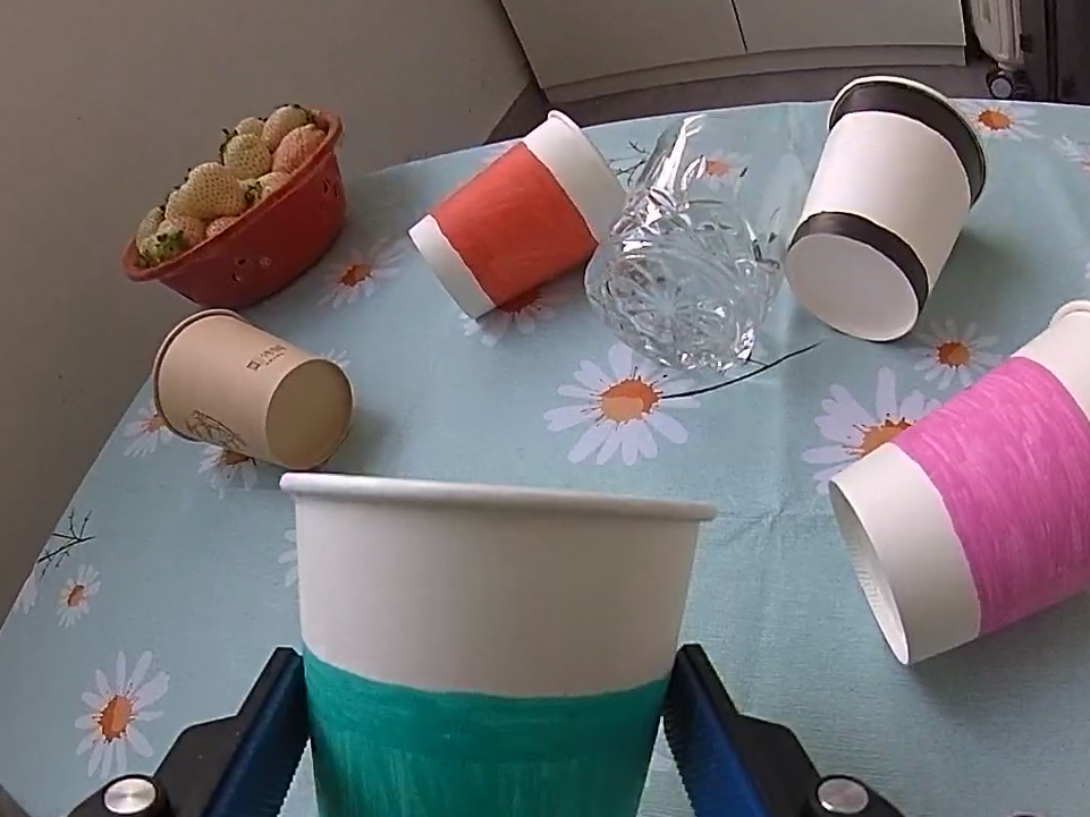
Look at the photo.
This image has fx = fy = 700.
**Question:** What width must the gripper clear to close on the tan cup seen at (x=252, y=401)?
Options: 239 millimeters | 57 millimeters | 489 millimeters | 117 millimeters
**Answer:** 57 millimeters

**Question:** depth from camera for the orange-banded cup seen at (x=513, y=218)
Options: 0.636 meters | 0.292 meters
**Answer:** 0.292 meters

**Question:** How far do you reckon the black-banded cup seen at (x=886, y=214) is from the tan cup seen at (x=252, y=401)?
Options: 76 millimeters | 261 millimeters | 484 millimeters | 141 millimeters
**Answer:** 261 millimeters

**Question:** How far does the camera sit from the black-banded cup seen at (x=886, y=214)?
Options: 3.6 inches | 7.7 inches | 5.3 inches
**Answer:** 7.7 inches

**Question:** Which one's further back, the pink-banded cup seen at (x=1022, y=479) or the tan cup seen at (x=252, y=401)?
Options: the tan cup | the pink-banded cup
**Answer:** the tan cup

